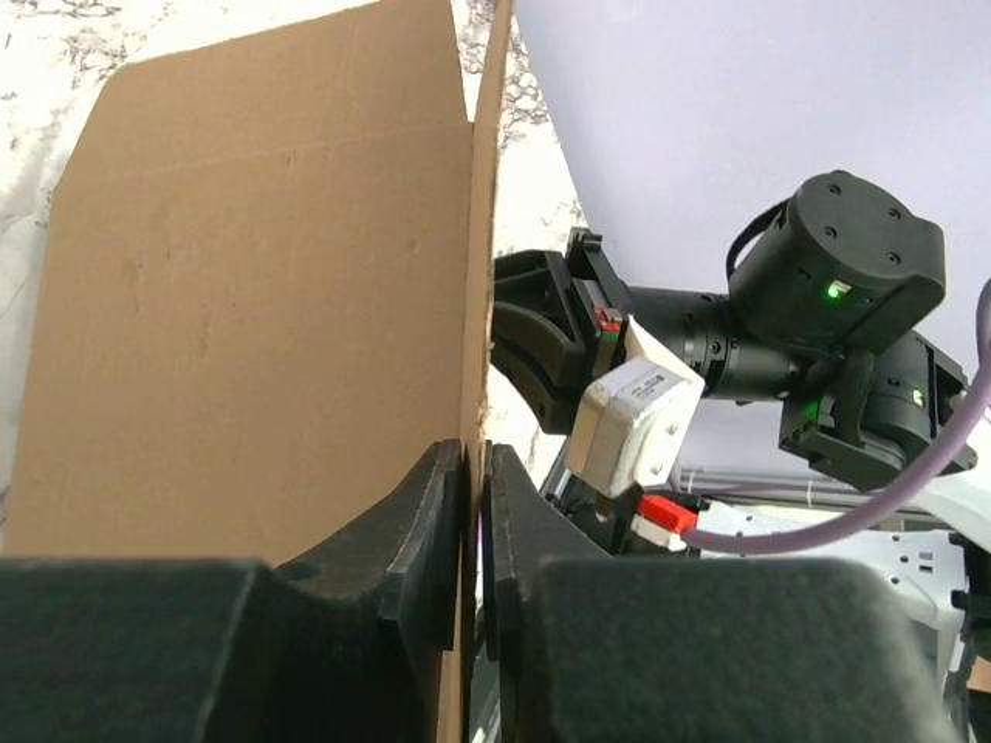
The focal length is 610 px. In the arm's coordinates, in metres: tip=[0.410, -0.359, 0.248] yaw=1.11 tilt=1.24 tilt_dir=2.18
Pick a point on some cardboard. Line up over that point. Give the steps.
Cardboard: at (264, 324)
Spot straight below the gripper: (360, 453)
Error right in the image ≈ -0.008 m
Error up in the image ≈ 0.041 m
Image right, in the arm's axes = (cos(yaw), sin(yaw)) = (cos(1.11), sin(1.11)) = (0.445, 0.896)
Image up, in the arm's axes = (-sin(yaw), cos(yaw)) = (-0.896, 0.445)
Move = error right × image right + error up × image up = -0.008 × (0.445, 0.896) + 0.041 × (-0.896, 0.445) = (-0.040, 0.011) m
Target = tip + move = (0.410, -0.359) + (-0.040, 0.011) = (0.370, -0.348) m
Distance to move = √((-0.040)² + 0.011²) = 0.041 m
Lined up to begin with (within 0.02 m)? 0.041 ≥ 0.02, so no
